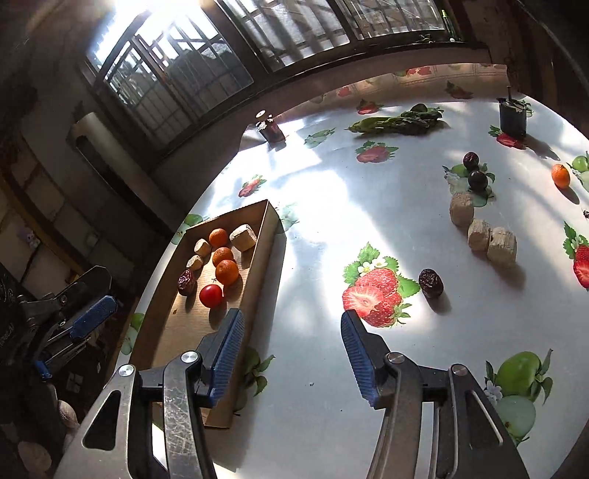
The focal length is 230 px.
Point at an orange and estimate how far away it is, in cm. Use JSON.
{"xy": [228, 272], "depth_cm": 28.4}
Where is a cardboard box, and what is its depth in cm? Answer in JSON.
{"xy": [176, 321], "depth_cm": 30.9}
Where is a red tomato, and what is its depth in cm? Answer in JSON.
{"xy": [211, 295], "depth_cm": 27.1}
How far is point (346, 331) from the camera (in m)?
0.10
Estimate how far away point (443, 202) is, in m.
0.21
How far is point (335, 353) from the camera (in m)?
0.18
